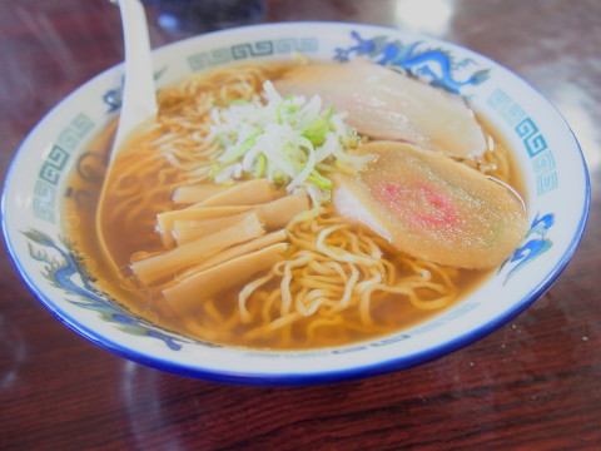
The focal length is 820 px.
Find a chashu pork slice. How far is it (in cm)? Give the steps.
Location: (391, 104)
Edges: (288, 72), (486, 144)
Size in pixels = sqrt((486 - 288)^2 + (144 - 72)^2) = 211 px
True size: about 7.8 cm
Depth = focal length * true size / size in pixels = 820 * 7.8 / 211 = 30.3 cm
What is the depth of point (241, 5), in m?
0.382
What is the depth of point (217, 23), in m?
0.375
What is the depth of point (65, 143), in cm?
28.1
